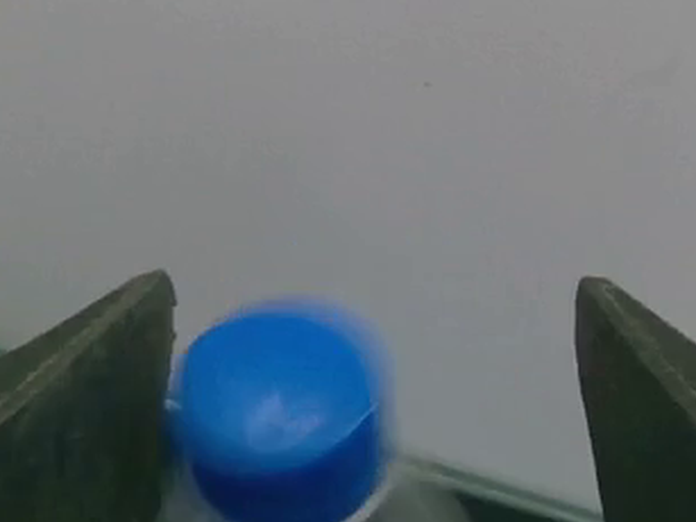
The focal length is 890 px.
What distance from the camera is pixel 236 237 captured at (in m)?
0.314

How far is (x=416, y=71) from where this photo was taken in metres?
0.287

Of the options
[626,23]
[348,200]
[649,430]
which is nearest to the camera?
[649,430]

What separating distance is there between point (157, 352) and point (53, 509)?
1.54 inches

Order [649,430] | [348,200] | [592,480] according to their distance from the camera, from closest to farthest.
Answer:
[649,430] < [592,480] < [348,200]

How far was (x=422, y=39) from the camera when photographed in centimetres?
28.4

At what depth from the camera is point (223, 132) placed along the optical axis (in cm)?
30.3

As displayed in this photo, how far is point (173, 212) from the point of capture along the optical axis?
315mm

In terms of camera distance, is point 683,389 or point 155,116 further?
point 155,116

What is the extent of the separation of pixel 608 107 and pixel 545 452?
12.4 centimetres

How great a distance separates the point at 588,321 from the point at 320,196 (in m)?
0.187

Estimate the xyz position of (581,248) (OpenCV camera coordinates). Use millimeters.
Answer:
(79, -4, 295)

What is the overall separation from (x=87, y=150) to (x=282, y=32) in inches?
3.18

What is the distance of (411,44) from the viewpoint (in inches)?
11.20

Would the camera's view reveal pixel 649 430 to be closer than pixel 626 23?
Yes

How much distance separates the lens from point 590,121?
28.2 centimetres

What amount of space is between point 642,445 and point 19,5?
0.898 ft

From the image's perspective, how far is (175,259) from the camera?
319 millimetres

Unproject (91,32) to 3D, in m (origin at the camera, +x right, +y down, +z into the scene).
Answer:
(-0.086, -0.077, 0.300)

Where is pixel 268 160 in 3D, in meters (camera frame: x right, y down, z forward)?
(-0.027, -0.035, 0.304)

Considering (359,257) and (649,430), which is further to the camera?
(359,257)

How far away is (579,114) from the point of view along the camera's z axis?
0.283 metres

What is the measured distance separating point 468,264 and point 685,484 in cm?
22.3
